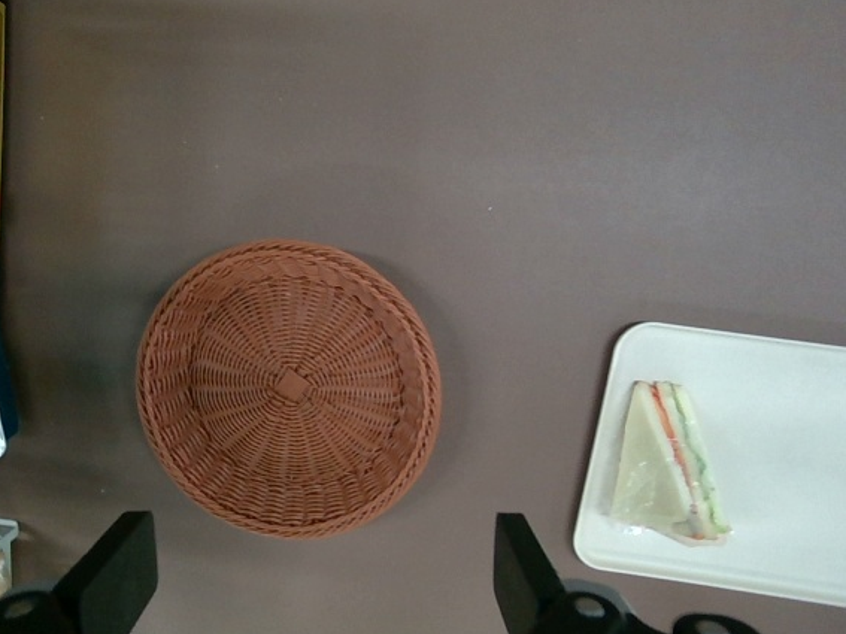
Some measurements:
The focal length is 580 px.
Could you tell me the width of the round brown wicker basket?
29.1 cm
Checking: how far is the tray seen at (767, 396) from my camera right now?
55.9 cm
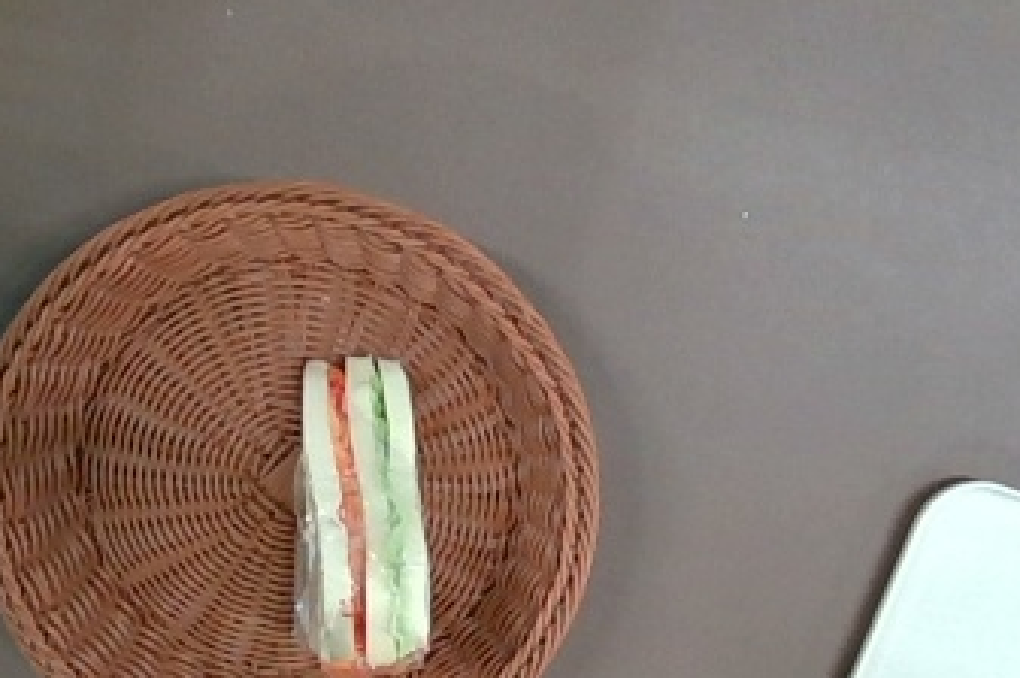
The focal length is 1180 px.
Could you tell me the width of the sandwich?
5.4 cm
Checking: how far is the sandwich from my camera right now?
49.9 cm
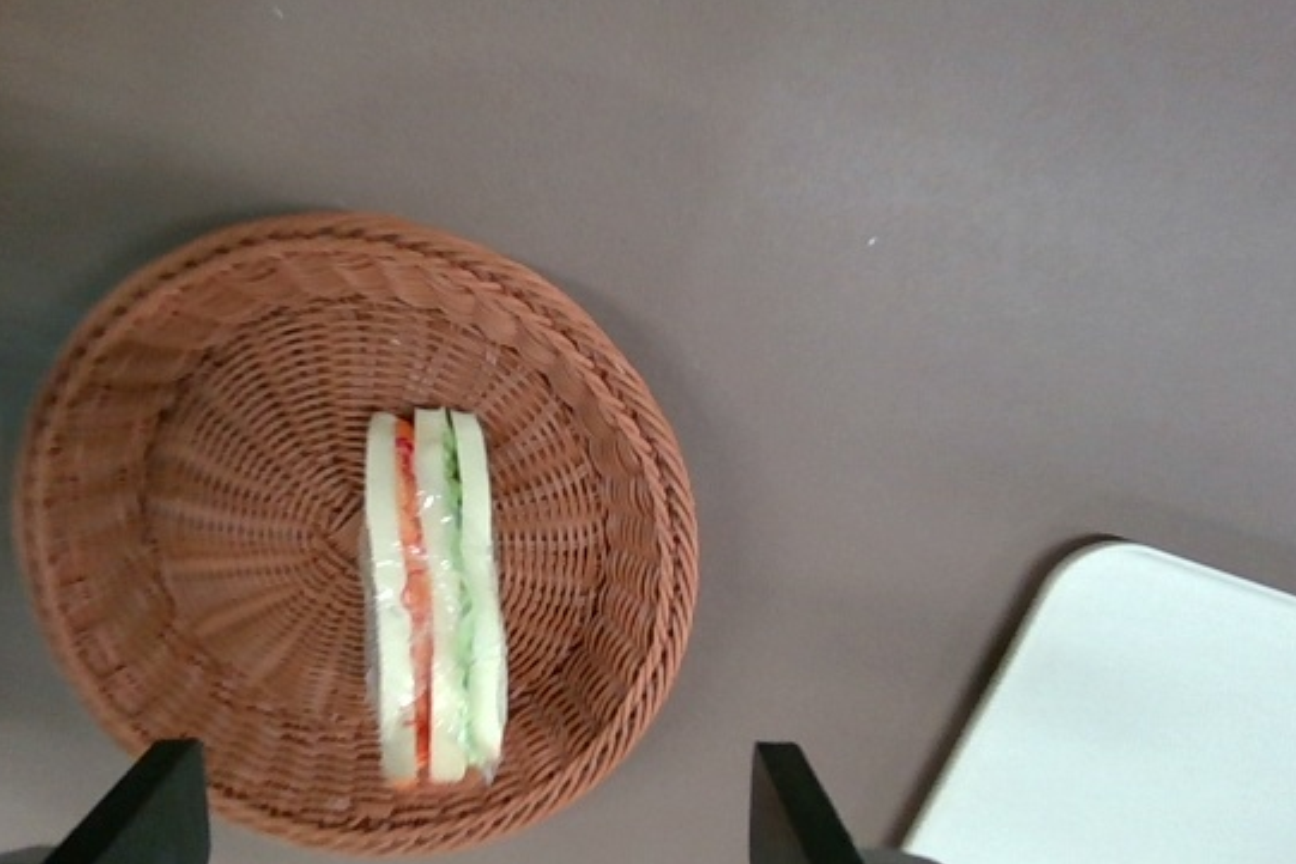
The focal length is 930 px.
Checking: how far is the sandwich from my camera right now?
36.0 cm
